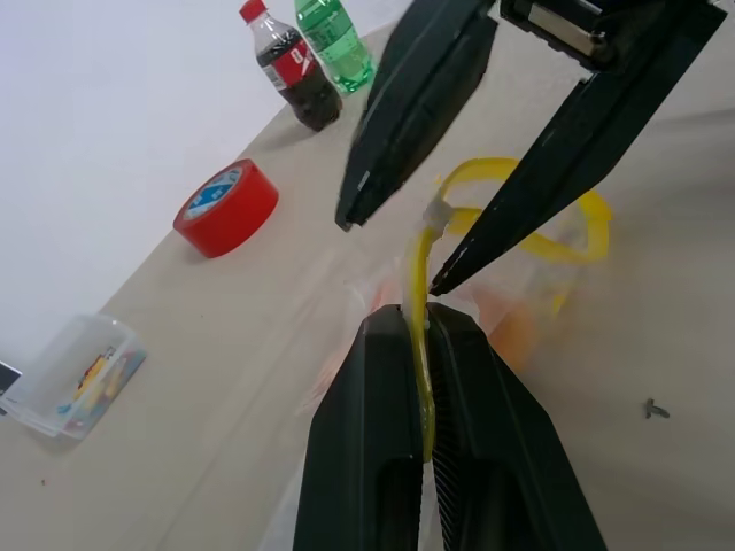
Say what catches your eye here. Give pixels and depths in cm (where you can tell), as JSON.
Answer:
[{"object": "clear plastic bag", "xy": [357, 287]}, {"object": "tiny screw", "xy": [657, 409], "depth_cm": 14.7}]

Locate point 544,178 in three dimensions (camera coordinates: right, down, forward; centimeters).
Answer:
(4.2, -2.3, 10.6)

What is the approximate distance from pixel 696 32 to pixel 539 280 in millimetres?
128

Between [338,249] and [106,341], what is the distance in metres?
0.243

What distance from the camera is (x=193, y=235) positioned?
1.468 ft

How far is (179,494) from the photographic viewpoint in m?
0.250

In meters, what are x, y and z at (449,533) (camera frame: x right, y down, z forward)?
(0.013, 0.039, 0.069)

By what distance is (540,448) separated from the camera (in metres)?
0.062

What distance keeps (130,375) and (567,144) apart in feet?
1.265

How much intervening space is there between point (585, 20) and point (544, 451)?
9.6cm

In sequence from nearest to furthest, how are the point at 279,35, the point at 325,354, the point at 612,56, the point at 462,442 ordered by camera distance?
the point at 462,442 < the point at 612,56 < the point at 325,354 < the point at 279,35

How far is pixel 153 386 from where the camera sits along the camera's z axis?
35.0cm

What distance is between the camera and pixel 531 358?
0.187m

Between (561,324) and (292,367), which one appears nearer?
(561,324)

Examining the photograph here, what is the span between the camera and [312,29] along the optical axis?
0.513m

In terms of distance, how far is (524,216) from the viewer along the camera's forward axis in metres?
0.107

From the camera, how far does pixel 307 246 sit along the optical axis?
368mm
